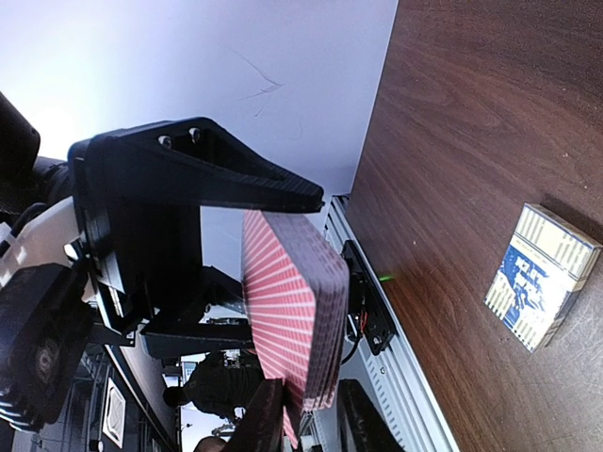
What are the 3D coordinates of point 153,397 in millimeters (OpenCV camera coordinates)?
(-2573, 2925, 4405)

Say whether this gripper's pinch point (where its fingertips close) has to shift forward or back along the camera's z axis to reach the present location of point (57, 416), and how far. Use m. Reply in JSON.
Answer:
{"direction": "back", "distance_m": 0.024}

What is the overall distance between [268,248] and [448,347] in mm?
281

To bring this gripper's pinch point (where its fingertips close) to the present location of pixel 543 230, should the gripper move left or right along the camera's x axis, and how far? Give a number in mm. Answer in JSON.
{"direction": "right", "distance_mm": 163}

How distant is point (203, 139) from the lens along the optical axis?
137 millimetres

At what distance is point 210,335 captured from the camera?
0.137 meters

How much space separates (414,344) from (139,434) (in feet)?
18.531

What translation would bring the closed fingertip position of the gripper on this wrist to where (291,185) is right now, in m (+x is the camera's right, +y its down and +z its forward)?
(-0.007, -0.069, 0.023)

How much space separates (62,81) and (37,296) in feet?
1.687

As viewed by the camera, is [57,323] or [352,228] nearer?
[57,323]

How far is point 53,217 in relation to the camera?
0.340 ft

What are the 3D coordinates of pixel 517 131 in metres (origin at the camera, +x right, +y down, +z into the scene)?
(0.176, -0.077, 0.218)

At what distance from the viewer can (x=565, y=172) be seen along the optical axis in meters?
0.175

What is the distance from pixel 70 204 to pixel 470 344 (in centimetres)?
32.9

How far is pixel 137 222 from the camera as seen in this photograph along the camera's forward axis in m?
0.124

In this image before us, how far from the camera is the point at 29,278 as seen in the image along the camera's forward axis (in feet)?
0.250

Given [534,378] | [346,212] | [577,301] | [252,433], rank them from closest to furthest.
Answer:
[252,433], [577,301], [534,378], [346,212]

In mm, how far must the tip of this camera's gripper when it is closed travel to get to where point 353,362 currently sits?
474

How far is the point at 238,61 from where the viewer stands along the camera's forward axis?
0.446 meters

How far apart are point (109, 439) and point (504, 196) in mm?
5096

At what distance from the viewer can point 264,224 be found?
106 millimetres

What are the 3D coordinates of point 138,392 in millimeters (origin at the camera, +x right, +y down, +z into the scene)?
(-2727, 2746, 4227)

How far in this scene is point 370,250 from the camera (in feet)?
1.589

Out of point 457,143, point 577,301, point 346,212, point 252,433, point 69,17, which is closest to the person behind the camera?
point 252,433

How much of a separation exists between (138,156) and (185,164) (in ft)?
0.060

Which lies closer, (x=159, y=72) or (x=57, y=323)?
(x=57, y=323)

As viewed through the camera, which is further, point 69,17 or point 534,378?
point 69,17
